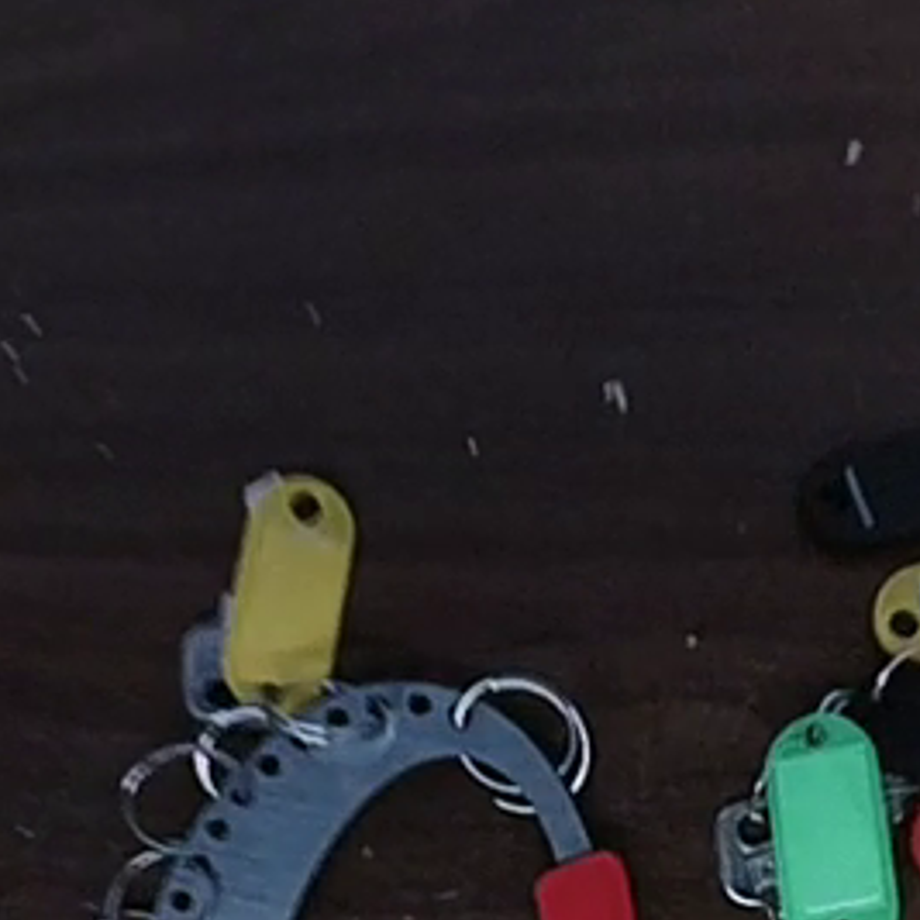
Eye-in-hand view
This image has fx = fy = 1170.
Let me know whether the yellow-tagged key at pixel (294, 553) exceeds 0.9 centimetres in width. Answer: yes
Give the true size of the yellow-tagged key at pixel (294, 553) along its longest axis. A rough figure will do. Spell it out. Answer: five centimetres
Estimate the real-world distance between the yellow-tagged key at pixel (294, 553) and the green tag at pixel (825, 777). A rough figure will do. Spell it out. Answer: eleven centimetres
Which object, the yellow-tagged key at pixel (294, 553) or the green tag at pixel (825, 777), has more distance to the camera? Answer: the yellow-tagged key
